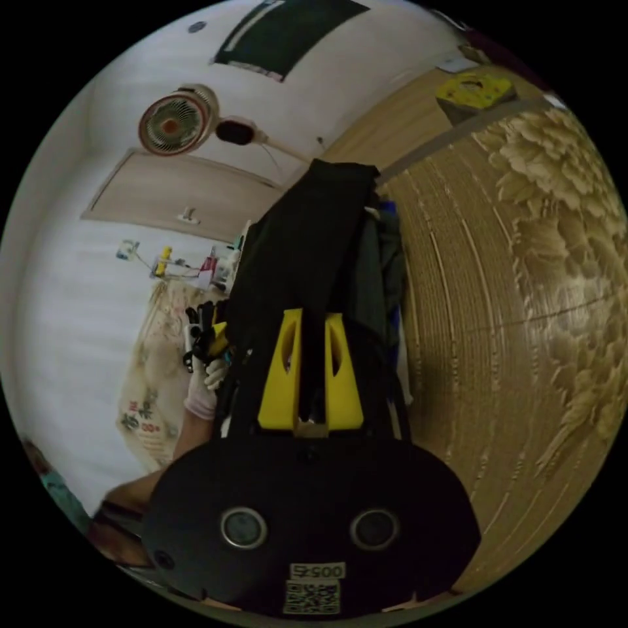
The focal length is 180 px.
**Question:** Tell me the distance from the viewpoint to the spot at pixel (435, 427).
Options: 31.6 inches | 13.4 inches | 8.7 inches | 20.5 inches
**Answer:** 8.7 inches

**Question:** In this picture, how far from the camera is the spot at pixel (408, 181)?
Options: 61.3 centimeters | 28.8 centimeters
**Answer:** 28.8 centimeters

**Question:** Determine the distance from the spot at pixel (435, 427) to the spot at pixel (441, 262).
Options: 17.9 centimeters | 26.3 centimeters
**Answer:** 26.3 centimeters

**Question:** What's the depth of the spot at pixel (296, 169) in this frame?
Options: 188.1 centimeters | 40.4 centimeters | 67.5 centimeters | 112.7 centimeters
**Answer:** 188.1 centimeters

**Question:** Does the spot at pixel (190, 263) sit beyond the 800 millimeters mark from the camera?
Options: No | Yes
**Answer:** Yes

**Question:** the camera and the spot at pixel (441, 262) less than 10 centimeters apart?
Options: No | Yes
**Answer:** No

